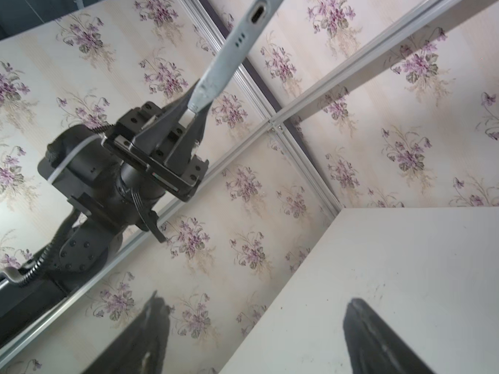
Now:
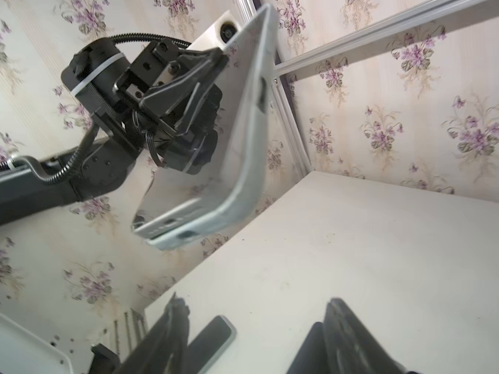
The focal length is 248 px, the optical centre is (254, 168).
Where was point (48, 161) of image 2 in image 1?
moved
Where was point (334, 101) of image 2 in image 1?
[345, 131]
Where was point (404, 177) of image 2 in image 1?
[450, 195]
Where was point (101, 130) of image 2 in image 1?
moved
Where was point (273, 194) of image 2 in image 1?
[305, 244]
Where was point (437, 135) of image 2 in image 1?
[474, 140]
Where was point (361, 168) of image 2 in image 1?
[396, 195]
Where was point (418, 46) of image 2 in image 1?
[418, 54]
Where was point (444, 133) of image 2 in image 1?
[483, 137]
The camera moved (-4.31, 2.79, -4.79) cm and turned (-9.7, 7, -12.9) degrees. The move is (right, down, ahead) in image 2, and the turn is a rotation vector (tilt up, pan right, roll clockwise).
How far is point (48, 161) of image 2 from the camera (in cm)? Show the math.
Same point in image 1: it moved, so can't triangulate
Depth ≈ 28.5 cm
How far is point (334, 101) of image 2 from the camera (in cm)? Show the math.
Same point in image 1: (345, 131)
Lens distortion: small
With the camera's turn undone = (345, 131) rotated by (9.7, -7, 12.9) degrees = (325, 107)
Parallax in x = 325 - 334 = -9 px, too small to triangulate
Depth ≈ 79.1 cm
